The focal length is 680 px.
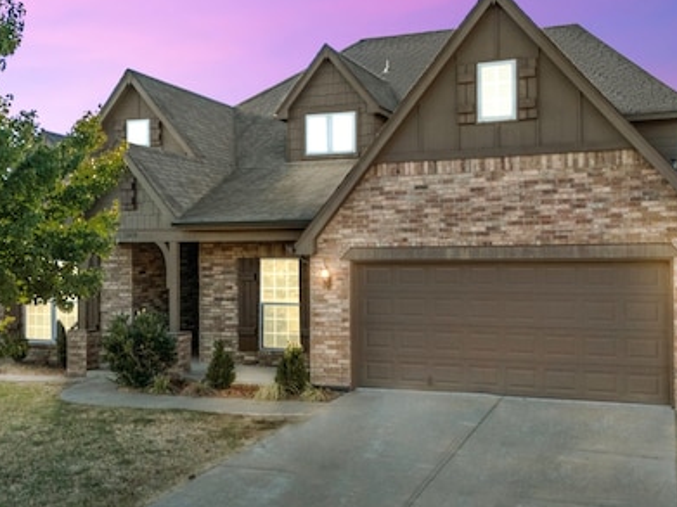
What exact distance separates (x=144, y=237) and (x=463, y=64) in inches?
326

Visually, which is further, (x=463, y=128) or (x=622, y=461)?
(x=463, y=128)

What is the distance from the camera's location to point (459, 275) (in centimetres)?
1248

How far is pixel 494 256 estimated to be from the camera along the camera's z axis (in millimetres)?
12047

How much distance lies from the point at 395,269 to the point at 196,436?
16.0 ft

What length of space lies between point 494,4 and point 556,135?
103 inches

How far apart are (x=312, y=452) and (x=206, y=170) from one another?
10558mm

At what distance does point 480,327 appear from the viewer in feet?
40.4

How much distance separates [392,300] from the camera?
1297 cm

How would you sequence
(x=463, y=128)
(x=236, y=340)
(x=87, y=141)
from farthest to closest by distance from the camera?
1. (x=236, y=340)
2. (x=463, y=128)
3. (x=87, y=141)

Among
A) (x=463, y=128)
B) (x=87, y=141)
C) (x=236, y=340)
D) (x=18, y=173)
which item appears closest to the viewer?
(x=18, y=173)

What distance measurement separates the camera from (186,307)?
17234 mm

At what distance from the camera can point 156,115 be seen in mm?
18658

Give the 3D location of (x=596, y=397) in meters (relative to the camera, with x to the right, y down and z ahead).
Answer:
(4.46, 2.48, 11.52)

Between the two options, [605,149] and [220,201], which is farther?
[220,201]

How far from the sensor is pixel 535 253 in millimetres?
11738

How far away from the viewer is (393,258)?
41.9 ft

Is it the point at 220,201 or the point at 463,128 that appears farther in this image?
the point at 220,201

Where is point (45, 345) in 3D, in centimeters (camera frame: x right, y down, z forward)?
(-742, 233, 1759)

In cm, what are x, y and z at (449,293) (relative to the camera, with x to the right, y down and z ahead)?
(207, 74, 1253)

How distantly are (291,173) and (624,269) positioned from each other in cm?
887

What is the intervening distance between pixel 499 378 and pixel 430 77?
5.63m

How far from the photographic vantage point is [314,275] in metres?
13.4
